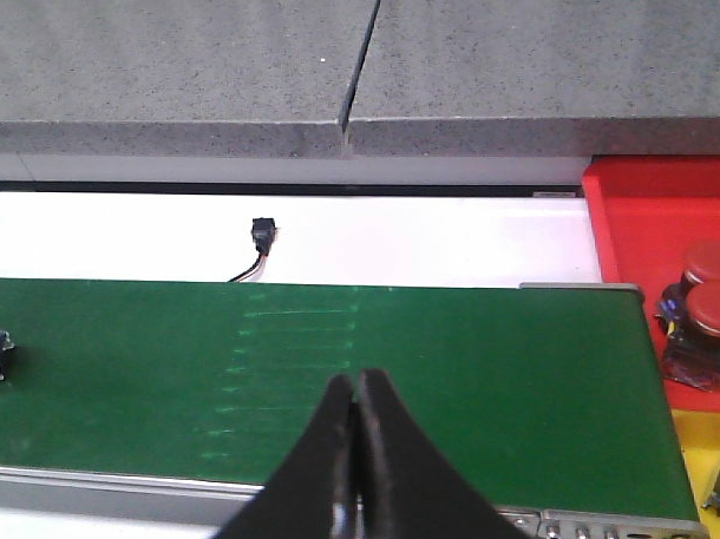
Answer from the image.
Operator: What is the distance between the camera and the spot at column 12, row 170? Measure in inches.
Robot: 25.1 inches, roughly.
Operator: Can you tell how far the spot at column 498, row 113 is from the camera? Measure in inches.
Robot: About 19.4 inches.
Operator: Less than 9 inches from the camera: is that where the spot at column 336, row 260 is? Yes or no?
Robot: no
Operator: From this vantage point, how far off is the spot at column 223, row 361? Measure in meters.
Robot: 0.383 meters from the camera.
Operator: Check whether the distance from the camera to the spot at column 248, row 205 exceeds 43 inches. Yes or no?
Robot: no
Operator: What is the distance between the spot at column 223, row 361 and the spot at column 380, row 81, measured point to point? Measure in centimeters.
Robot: roughly 30.7 centimeters
